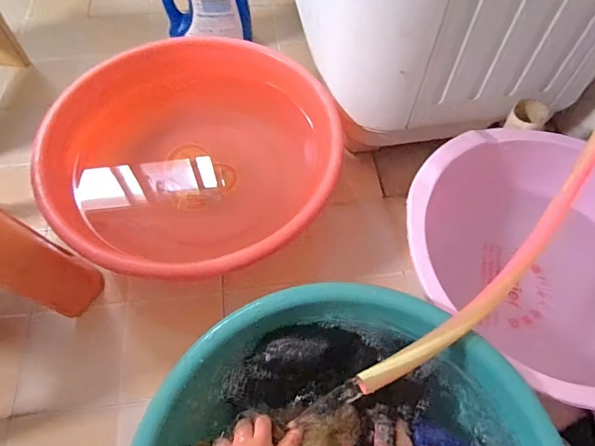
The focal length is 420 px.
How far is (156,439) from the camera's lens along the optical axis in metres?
0.42

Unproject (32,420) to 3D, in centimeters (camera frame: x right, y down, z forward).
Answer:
(-37.3, 27.8, 58.9)

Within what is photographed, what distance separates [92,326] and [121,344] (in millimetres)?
53

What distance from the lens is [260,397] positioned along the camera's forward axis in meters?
0.48

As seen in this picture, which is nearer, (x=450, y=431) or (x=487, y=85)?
(x=450, y=431)

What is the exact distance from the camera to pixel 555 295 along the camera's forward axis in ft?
2.13

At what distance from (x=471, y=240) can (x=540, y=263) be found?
11.0 cm

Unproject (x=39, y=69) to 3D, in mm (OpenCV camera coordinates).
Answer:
(-583, -349, 948)

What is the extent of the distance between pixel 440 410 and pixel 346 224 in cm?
35.8

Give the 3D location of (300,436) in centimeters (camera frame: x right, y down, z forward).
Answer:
(0.4, 23.9, 46.9)

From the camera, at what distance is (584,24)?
57.4 centimetres

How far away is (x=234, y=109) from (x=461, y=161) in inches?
16.52

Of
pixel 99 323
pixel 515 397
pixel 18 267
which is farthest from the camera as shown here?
pixel 99 323

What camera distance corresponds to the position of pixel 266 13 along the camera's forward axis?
1.04 m

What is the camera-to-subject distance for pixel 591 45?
24.02 inches

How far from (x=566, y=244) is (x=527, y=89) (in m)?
0.25

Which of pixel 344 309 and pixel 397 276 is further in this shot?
pixel 397 276

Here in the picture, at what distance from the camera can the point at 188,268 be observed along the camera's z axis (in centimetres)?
54.8

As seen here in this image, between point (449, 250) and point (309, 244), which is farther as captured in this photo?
point (309, 244)

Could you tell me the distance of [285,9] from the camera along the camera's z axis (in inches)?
40.88

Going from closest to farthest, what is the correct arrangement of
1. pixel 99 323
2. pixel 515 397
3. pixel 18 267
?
pixel 515 397 → pixel 18 267 → pixel 99 323

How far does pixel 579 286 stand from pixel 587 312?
1.55 inches

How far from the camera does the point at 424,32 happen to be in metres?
0.55
